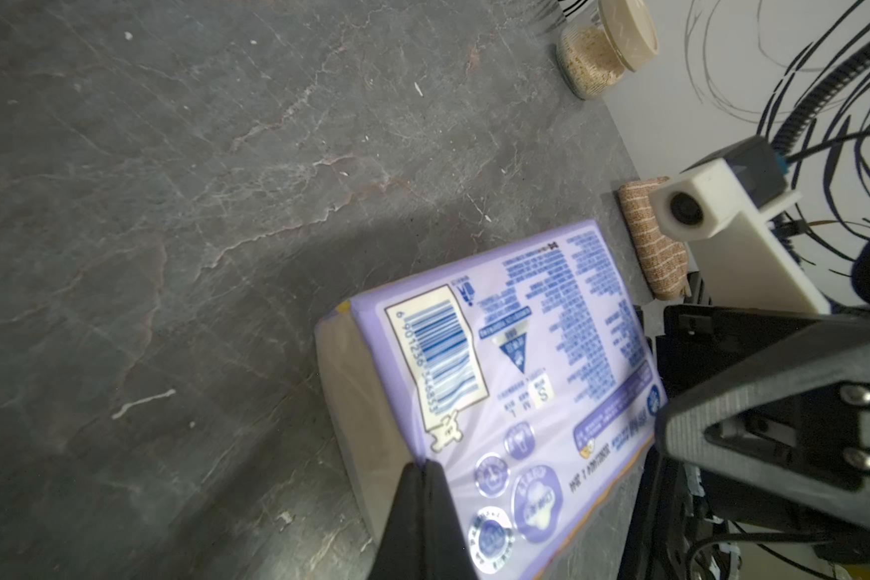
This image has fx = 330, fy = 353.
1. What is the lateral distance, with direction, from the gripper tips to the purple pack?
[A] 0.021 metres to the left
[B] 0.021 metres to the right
[B]
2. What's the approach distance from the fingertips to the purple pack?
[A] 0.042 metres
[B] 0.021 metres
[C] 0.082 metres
[B]
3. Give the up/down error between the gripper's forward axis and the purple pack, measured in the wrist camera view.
0.017 metres up
